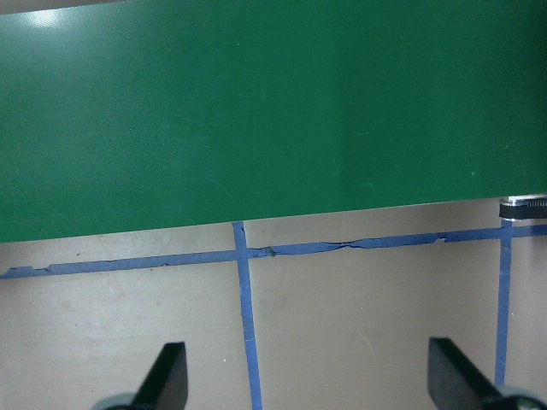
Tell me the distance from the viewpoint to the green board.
265 mm
